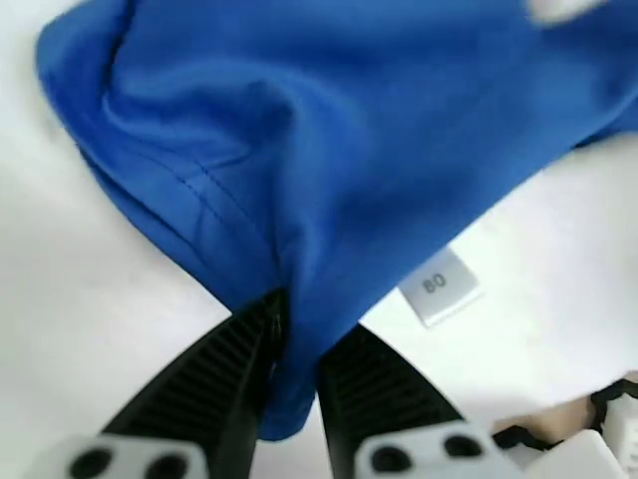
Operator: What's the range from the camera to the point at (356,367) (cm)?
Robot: approximately 10.0 cm
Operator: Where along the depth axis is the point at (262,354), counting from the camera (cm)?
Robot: approximately 10.9 cm
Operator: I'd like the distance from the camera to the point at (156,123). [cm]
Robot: approximately 16.5 cm
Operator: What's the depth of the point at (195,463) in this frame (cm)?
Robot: approximately 7.1 cm
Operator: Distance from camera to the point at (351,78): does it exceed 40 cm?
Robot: no
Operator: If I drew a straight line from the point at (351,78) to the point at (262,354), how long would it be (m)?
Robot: approximately 0.101 m
